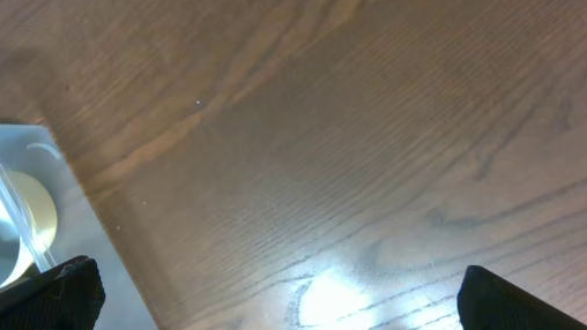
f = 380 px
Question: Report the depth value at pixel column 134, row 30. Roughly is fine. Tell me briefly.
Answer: Maybe 0.35 m.

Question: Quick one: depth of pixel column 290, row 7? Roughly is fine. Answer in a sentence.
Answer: It's about 0.33 m away.

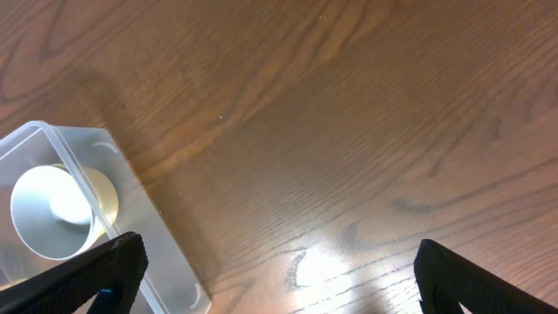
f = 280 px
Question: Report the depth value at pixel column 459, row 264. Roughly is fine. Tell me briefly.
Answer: Maybe 0.07 m.

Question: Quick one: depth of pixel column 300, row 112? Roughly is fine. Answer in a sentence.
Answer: It's about 0.34 m away.

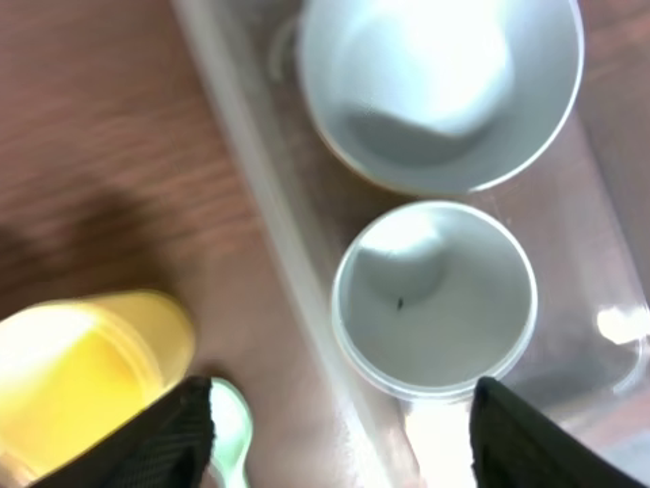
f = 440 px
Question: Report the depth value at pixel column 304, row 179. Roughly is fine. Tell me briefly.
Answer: Maybe 0.25 m.

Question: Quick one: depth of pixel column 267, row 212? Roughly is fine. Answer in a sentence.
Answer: It's about 0.25 m away.

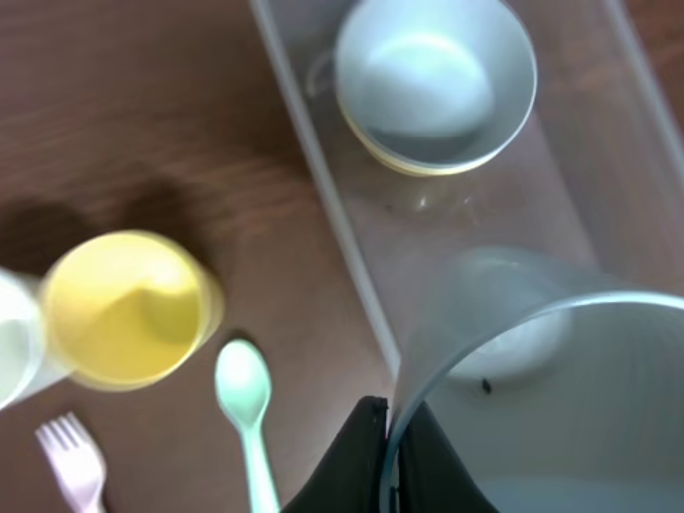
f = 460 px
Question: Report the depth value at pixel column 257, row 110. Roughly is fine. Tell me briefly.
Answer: Maybe 0.33 m.

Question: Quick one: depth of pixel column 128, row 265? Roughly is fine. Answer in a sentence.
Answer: It's about 0.26 m away.

